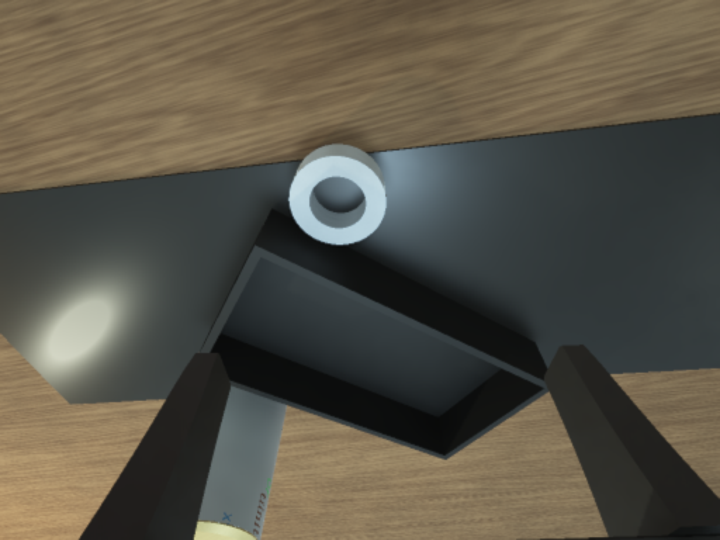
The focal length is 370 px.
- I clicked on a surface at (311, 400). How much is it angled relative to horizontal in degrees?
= 89
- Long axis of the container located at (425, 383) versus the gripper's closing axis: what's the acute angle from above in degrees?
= 31
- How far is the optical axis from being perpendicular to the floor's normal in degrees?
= 53
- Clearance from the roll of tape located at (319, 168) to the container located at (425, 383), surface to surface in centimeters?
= 0.6
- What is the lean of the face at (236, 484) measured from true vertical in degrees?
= 0
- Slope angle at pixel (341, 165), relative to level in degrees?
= 1
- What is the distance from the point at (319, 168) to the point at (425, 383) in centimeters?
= 21.3
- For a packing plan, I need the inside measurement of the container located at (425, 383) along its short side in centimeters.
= 11.3
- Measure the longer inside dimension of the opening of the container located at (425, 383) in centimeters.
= 21.6
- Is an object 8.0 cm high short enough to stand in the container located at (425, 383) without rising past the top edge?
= Nope.
